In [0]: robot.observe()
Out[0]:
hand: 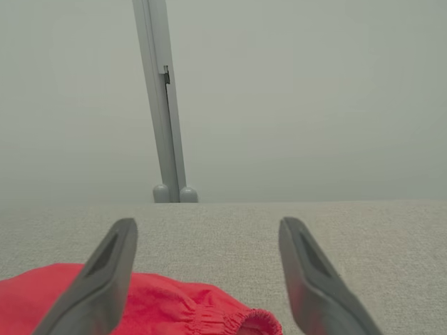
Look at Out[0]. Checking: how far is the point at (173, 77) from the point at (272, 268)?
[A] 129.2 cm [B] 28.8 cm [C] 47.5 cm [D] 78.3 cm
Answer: C
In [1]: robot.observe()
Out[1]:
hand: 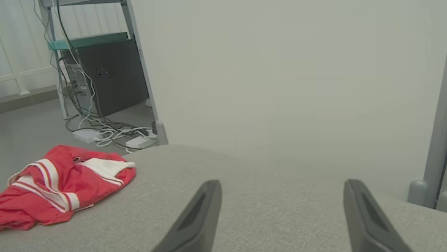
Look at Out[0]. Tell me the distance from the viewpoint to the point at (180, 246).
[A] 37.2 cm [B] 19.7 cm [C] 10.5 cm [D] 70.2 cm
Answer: A
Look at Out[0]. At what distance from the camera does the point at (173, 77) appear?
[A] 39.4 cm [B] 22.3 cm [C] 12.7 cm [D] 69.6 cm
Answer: D
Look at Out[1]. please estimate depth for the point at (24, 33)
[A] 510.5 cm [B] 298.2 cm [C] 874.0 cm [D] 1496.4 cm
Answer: B
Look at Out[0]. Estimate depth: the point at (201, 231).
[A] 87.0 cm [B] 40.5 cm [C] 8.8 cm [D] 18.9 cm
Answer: B
